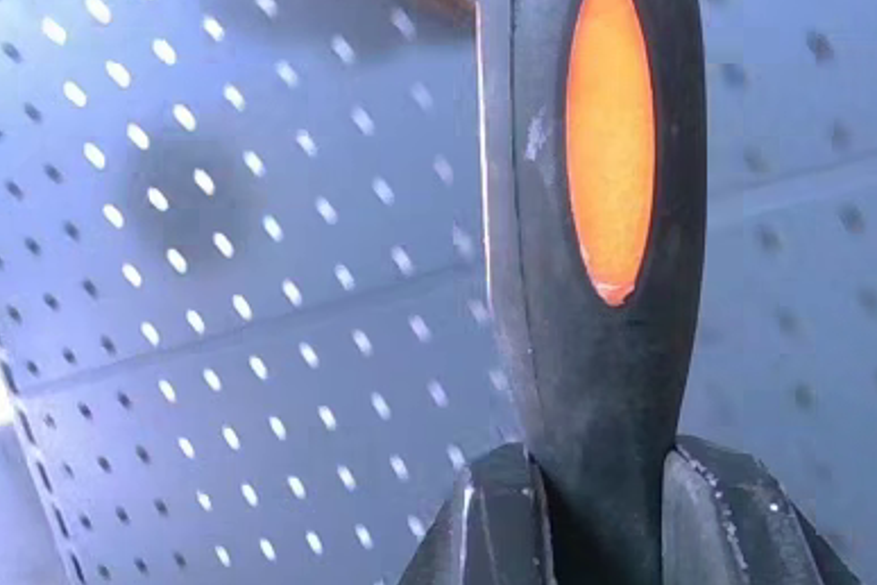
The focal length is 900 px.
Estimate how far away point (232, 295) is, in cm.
35.2
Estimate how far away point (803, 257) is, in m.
0.272
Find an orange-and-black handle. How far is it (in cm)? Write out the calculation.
Position in the image: (594, 107)
Edge pixels: (488, 252), (701, 252)
Size in pixels = 701 − 488 = 213 px
Actual size ≈ 2.3 cm
Distance = focal length × actual size / size in pixels = 900 × 2.3 / 213 = 9.7 cm
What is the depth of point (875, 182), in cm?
25.9
